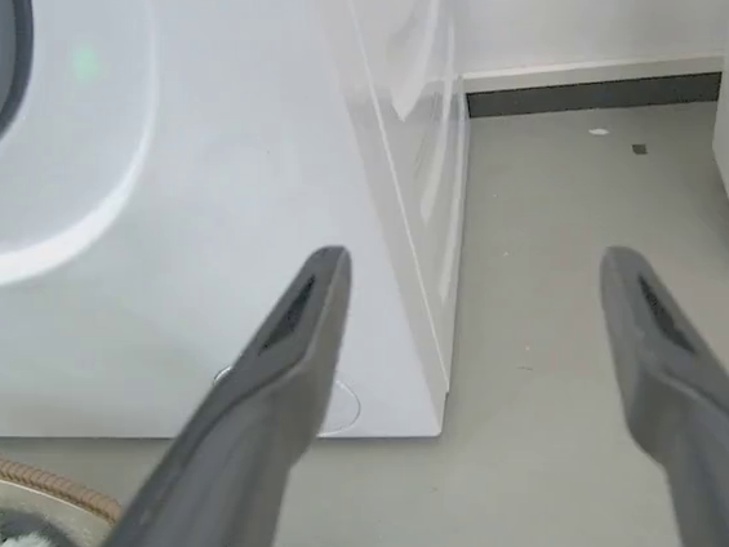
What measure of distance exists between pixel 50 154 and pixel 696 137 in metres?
0.707

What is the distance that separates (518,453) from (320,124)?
1.141 ft

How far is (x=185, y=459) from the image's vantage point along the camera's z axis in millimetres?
78

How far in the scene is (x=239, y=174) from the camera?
0.349 m

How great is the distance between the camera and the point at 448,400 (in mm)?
586

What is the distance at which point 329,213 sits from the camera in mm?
359

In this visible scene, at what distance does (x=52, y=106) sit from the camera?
36.5 centimetres

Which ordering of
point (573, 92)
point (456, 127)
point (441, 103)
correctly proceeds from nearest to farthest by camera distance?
point (441, 103), point (456, 127), point (573, 92)

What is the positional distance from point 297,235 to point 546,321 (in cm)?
33.2

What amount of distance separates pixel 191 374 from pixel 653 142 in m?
0.610

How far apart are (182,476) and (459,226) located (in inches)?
26.18

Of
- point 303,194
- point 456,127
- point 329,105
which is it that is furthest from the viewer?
point 456,127

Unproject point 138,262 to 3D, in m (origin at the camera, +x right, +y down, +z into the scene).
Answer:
(-0.137, -0.008, 0.417)

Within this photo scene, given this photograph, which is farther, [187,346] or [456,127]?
[456,127]

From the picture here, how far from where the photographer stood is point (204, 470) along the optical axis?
0.076m

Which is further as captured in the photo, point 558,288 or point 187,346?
point 558,288

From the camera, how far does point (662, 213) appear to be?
678 mm

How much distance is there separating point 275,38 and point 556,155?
1.932 ft

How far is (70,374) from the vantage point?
0.537 meters

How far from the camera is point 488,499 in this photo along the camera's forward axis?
51.4 centimetres

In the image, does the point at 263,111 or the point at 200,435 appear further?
the point at 263,111

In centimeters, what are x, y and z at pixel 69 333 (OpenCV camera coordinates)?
(-20.6, 4.1, 48.9)

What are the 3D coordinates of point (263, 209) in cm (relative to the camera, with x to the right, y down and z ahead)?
(-5.5, -3.6, 36.5)
